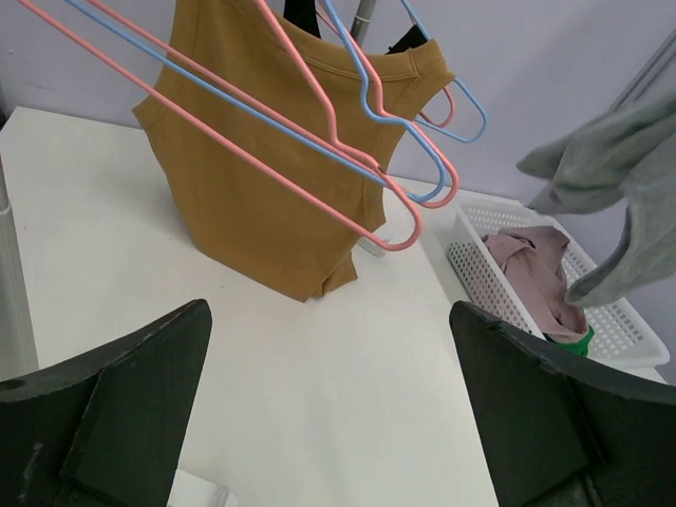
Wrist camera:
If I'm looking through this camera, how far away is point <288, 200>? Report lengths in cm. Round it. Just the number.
50
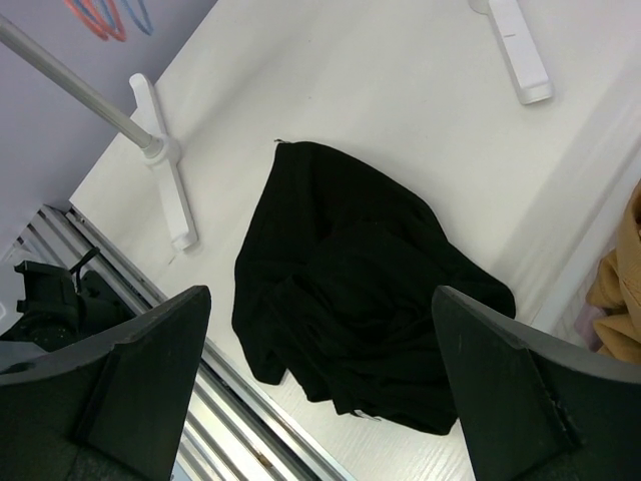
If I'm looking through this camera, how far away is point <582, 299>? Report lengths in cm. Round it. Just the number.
29
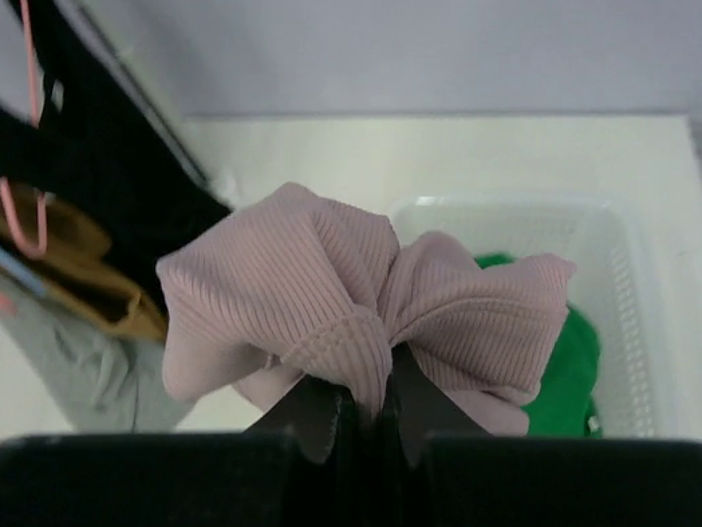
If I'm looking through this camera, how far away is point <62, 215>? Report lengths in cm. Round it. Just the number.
43
